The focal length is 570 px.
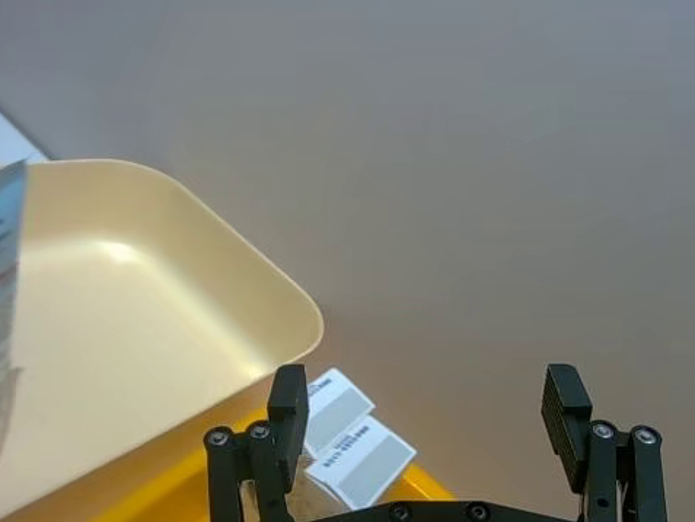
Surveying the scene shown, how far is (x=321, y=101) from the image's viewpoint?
397 millimetres

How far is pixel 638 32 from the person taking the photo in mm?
275

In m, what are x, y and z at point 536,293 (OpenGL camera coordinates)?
(0.113, -0.020, -0.334)

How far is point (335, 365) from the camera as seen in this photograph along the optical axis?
438 millimetres

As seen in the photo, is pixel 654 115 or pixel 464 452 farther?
pixel 464 452

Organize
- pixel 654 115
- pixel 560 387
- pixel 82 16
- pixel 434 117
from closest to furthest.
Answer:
pixel 560 387 < pixel 654 115 < pixel 434 117 < pixel 82 16

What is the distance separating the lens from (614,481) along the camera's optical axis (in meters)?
0.13

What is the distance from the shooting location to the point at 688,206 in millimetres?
277

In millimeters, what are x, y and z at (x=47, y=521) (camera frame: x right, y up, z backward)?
(-131, -114, -257)

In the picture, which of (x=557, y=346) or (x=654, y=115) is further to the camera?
(x=557, y=346)

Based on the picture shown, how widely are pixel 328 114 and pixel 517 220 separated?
0.496ft

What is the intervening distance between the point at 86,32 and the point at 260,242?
257 mm

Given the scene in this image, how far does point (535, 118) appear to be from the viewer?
31.4 centimetres

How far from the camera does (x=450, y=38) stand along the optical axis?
1.093ft

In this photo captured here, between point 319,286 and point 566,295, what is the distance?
183 millimetres

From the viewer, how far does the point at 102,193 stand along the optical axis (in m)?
0.49

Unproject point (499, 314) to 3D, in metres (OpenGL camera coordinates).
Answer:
(0.095, -0.033, -0.351)

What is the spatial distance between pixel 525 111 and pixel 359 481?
217 millimetres

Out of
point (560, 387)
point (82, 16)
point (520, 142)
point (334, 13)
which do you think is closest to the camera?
point (560, 387)

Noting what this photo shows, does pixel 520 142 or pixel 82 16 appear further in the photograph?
pixel 82 16

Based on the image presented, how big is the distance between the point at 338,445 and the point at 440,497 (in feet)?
0.28

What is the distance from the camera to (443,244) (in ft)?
1.19
